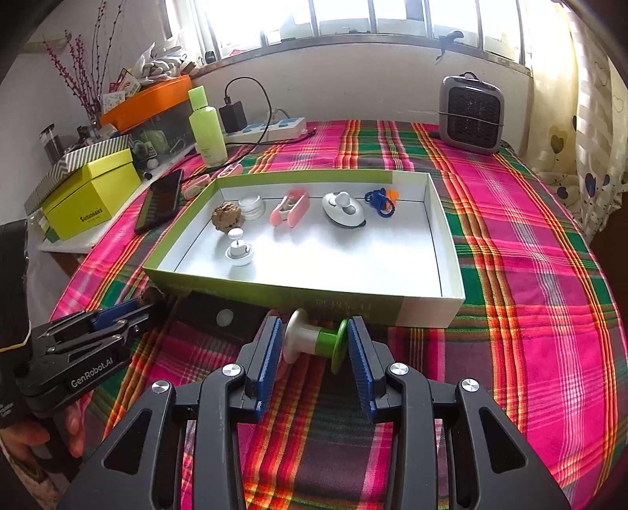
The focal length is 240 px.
Q: What is the distance between the white disc at <345, 208> and the green-and-white spool at <316, 343>, measured point to point? A rough figure will do.
A: 130 mm
Q: how far away is the small heater at <470, 113> from the camera in this shot
A rough figure will do.
A: 272 mm
Q: how about the white disc at <345, 208>, is it farther than 100 mm from the camera
A: yes
Q: Work out how far the green-and-white spool at <316, 343> is from the camera's viewpoint. A rough figure will do.
A: 121 mm
Q: Is the point at <439, 405> at a shallower depth than the green tray at <274, 295>?
A: yes
Q: How far is the green tray at <274, 295> located from the small heater at <470, 113>? A rough figure will do.
A: 403 mm
Q: How far away from the viewer does the point at <391, 257> sit? A rough figure will do.
A: 188 mm
